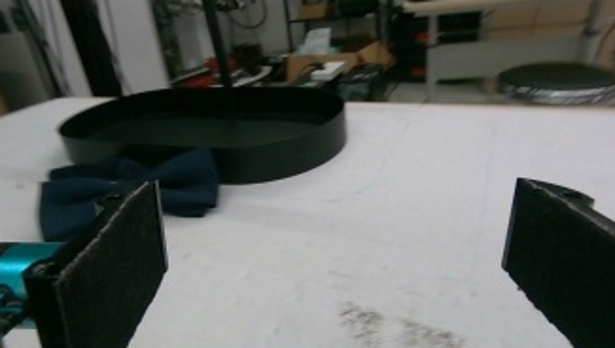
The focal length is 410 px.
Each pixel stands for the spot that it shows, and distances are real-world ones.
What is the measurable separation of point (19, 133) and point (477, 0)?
125.8cm

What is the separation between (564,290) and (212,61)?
3.075 metres

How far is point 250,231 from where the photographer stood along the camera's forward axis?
0.246 meters

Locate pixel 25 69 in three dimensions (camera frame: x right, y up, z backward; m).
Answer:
(-1.376, 0.513, -1.953)

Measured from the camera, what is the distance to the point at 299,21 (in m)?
3.167

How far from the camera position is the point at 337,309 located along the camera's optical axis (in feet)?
0.595

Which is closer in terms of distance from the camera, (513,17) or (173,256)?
(173,256)

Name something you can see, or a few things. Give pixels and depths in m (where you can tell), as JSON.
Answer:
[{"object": "bow tie", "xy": [186, 186]}, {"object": "tray", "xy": [203, 129], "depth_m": 0.430}]

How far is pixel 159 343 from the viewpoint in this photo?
0.173 meters

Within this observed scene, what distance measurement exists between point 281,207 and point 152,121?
276 millimetres

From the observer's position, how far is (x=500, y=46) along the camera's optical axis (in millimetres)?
1748

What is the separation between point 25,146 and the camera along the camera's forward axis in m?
0.453

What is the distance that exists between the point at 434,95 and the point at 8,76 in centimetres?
209.2

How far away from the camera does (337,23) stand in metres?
3.170

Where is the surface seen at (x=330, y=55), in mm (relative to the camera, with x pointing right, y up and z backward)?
(143, 756, -2663)

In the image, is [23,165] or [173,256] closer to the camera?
[173,256]

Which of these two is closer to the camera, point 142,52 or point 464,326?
point 464,326

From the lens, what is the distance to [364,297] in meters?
0.186
